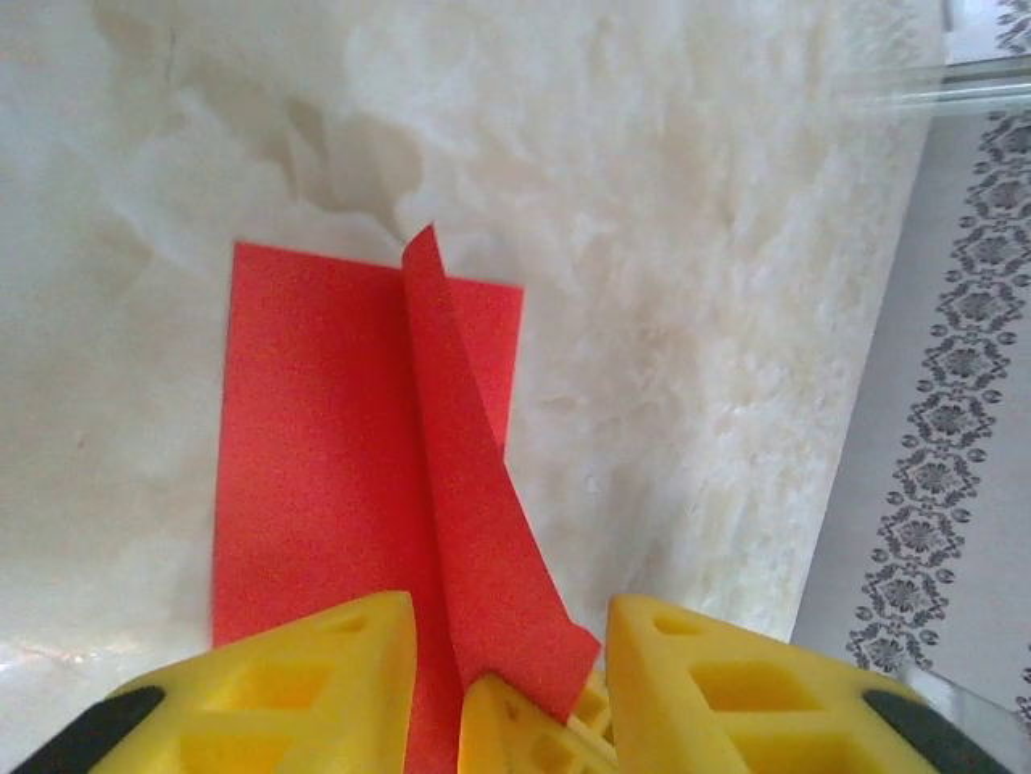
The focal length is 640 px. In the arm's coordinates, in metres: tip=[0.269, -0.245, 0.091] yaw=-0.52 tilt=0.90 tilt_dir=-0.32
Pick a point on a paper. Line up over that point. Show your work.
Paper: at (469, 516)
Going straight down, the gripper lands at: (235, 477)
Offset right in the image: about 0.041 m
Offset up in the image: about -0.015 m
Image right, in the arm's axes = (cos(yaw), sin(yaw)) = (cos(-0.52), sin(-0.52)) = (0.868, -0.497)
Image up, in the arm's axes = (-sin(yaw), cos(yaw)) = (0.497, 0.868)
Move = offset right * image right + offset up * image up = 0.041 * (0.868, -0.497) + (-0.015) * (0.497, 0.868) = (0.028, -0.033) m
Goal = tip + move = (0.269, -0.245) + (0.028, -0.033) = (0.297, -0.278) m
Distance to move = sqrt(0.028^2 + (-0.033)^2) = 0.043 m
Already lined up (within 0.02 m)? 0.043 >= 0.02, so no
